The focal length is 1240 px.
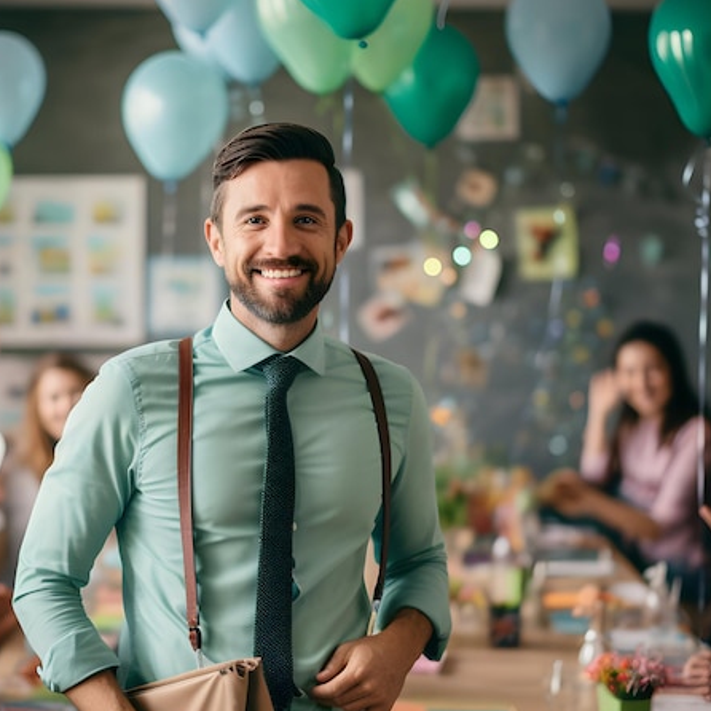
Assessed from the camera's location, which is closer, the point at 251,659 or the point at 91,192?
the point at 251,659

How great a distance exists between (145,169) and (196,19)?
176 centimetres

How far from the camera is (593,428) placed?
4927 millimetres

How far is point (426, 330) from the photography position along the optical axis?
16.6 ft

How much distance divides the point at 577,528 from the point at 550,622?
74.8 inches

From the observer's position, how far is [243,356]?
153 cm

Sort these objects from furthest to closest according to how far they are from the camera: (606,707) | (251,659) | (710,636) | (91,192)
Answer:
(91,192) → (710,636) → (606,707) → (251,659)

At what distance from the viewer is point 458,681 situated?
2.57 meters

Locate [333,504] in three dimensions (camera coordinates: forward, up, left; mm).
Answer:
(1523, -184, 27)

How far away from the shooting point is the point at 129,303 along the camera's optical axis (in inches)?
197

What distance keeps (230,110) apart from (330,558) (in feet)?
12.3

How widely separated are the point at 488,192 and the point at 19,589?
3.88 meters

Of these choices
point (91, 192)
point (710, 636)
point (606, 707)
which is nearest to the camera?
point (606, 707)

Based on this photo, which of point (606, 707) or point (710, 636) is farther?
point (710, 636)

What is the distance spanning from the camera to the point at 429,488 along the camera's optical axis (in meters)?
1.67

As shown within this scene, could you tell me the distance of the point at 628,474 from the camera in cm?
441

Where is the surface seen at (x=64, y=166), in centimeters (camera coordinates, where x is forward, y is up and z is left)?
(498, 76, 117)

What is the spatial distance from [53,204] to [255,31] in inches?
63.9

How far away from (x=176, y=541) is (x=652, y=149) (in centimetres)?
402

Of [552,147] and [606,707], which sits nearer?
[606,707]

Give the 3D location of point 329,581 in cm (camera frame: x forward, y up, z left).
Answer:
(152, -28, 3)

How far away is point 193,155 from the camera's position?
377cm

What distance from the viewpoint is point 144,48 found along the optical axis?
4976 mm
